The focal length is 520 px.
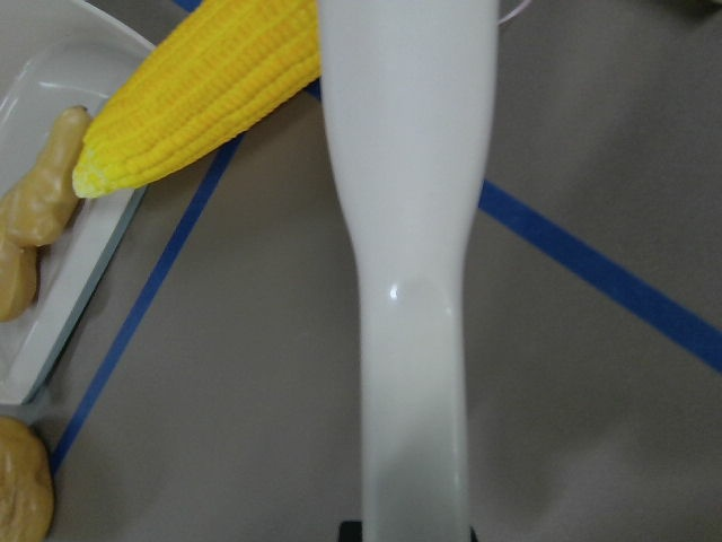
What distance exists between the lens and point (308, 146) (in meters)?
0.235

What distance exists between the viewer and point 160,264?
27.8 cm

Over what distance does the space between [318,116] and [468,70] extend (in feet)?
0.437

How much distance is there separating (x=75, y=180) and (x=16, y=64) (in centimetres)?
14.1

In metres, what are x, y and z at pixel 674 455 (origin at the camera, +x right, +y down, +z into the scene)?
(0.096, 0.057, 0.160)

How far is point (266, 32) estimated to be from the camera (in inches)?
7.80

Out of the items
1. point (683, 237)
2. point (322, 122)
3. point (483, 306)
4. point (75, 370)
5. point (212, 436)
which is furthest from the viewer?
point (75, 370)

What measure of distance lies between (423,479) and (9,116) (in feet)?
1.259

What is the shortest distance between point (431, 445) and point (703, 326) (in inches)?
4.08

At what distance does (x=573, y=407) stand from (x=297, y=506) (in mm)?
126

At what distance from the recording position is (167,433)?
26.8 centimetres

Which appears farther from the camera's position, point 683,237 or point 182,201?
point 182,201

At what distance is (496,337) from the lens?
0.189m

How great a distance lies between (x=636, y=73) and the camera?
0.171 metres

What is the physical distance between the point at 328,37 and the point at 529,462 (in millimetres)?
150

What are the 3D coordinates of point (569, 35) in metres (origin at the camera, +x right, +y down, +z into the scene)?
(0.072, -0.082, 0.183)

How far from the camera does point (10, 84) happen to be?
1.141 ft

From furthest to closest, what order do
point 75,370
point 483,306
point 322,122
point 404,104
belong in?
point 75,370, point 322,122, point 483,306, point 404,104

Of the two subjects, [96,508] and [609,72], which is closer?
[609,72]

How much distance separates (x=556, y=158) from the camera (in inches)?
7.18

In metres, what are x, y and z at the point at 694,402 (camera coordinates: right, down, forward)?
(0.101, 0.041, 0.158)

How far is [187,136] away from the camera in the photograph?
232mm

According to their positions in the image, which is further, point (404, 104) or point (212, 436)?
point (212, 436)
